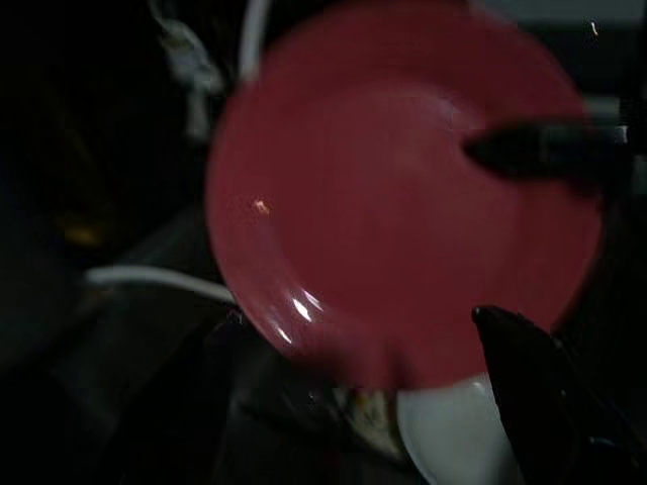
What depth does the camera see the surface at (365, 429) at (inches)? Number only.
16.3

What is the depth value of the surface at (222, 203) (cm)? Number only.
22.1

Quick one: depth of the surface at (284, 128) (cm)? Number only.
21.6

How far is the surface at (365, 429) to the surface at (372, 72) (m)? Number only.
0.350

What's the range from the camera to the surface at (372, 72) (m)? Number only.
0.205

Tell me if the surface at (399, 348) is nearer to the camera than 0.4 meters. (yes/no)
Yes

